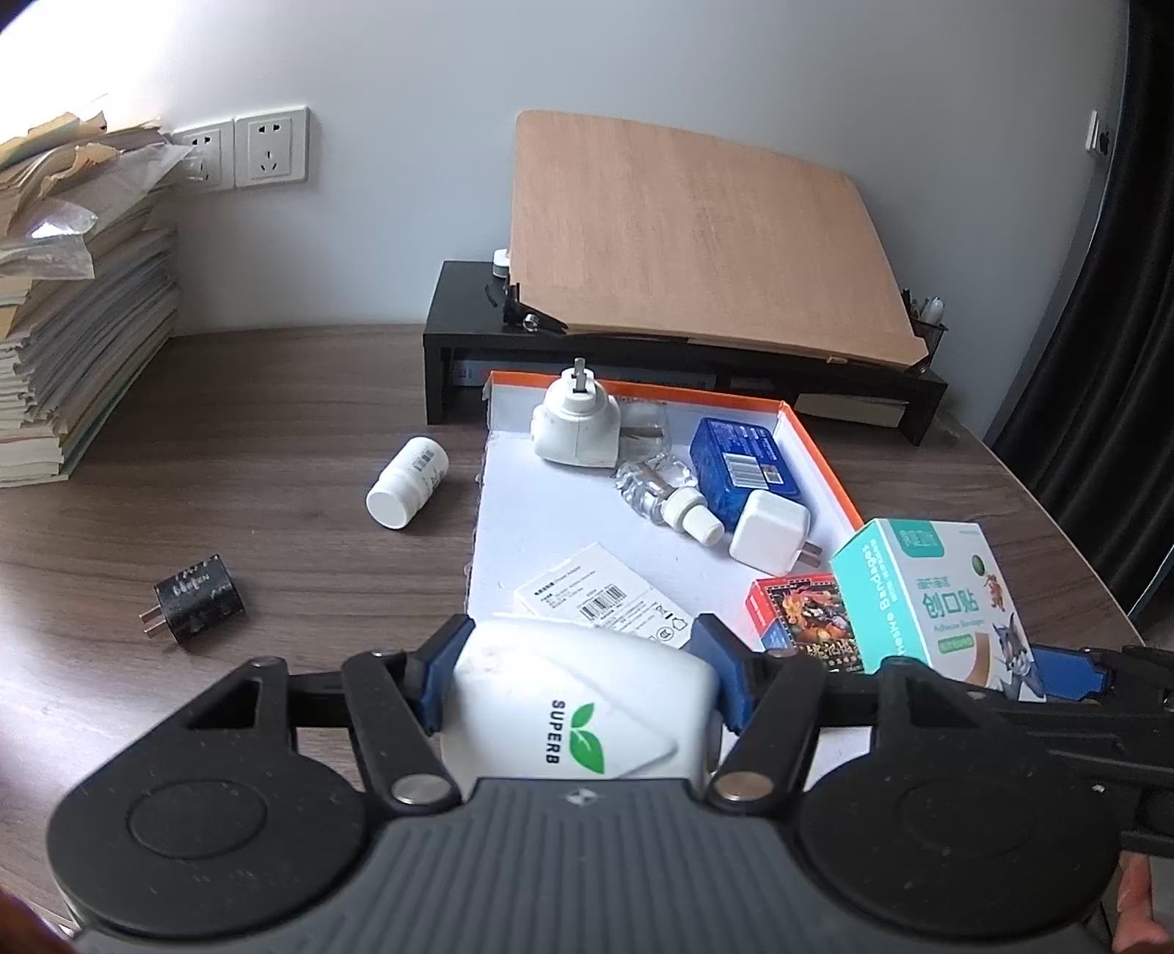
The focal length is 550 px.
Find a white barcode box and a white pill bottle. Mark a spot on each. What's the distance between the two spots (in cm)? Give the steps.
White barcode box: at (593, 588), depth: about 26.3 cm
White pill bottle: at (405, 485), depth: about 30.6 cm
Gap across the image: about 12.0 cm
Depth gap = 30.6 - 26.3 = 4.3 cm
Total distance = sqrt(gap across the image^2 + depth gap^2) = sqrt(12.0^2 + 4.3^2) = 12.7 cm
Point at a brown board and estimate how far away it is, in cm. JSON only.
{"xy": [642, 227], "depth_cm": 41.3}
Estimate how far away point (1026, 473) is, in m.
0.740
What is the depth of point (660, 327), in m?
0.370
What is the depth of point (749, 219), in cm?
44.2
